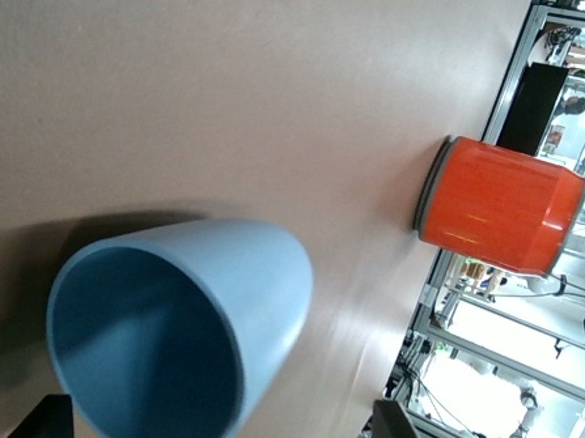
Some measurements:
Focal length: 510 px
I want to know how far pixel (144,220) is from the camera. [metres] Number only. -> 0.202
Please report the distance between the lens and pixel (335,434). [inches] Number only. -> 35.6
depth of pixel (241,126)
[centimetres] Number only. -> 24.6
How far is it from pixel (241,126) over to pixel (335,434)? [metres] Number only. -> 0.796
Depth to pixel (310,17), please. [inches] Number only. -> 10.7
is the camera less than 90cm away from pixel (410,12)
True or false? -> True.
